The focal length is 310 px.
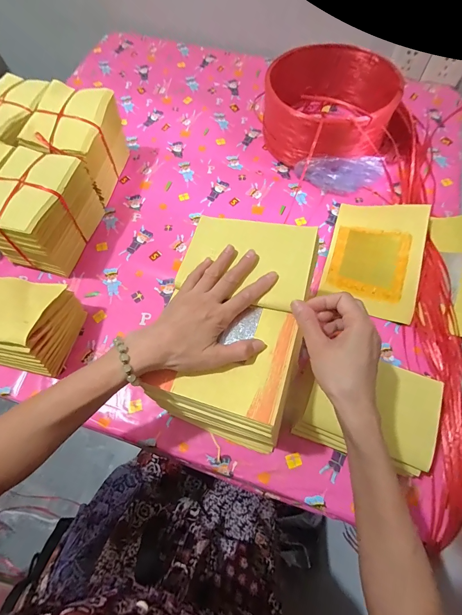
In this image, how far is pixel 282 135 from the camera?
65.8 cm

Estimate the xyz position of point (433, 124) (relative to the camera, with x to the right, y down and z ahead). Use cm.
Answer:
(47.0, -42.5, 71.5)

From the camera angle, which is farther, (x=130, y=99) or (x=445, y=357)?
(x=130, y=99)

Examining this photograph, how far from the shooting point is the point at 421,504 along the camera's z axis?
1.370ft

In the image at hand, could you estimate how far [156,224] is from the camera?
0.621 m

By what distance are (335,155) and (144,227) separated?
16.15 inches

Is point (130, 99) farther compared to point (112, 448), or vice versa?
point (112, 448)

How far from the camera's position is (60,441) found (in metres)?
0.323

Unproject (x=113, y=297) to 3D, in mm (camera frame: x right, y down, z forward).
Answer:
(-212, -18, 555)

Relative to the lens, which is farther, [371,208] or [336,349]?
[371,208]

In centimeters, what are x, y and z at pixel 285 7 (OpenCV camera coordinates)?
(18.6, -102.3, 104.9)

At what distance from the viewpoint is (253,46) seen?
1.162m

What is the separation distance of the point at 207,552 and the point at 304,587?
592 mm

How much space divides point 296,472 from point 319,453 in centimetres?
4.1

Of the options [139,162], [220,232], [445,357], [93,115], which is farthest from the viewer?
[139,162]

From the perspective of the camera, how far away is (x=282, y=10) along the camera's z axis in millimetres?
1057

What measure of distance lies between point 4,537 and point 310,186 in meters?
1.420

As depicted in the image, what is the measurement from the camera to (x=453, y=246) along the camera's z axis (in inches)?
22.01

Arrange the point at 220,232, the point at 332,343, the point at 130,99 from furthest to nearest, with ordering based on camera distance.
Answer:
the point at 130,99 → the point at 220,232 → the point at 332,343

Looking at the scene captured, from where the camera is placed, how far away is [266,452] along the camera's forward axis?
443 mm

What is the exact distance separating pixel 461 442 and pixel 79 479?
1147 millimetres

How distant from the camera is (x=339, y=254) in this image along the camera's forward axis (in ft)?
1.916

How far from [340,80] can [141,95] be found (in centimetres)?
48.1
